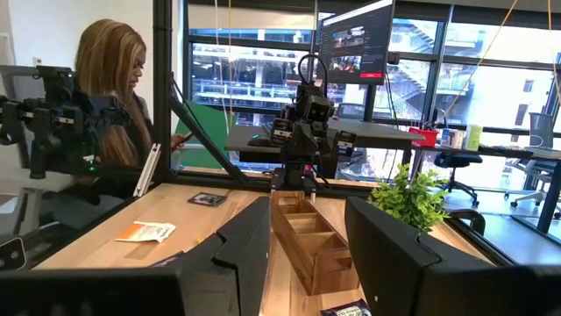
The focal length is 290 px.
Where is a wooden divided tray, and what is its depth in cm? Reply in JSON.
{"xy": [334, 280], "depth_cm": 38.9}
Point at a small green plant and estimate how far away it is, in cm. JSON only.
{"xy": [406, 200], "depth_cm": 43.9}
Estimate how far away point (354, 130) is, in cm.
119.1
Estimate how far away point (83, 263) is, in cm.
41.0
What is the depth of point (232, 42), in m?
3.296
